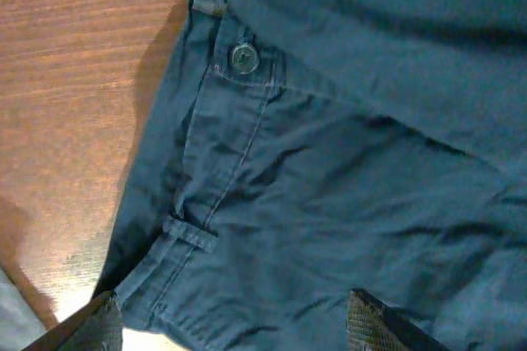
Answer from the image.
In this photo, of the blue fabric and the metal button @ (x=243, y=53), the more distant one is the blue fabric.
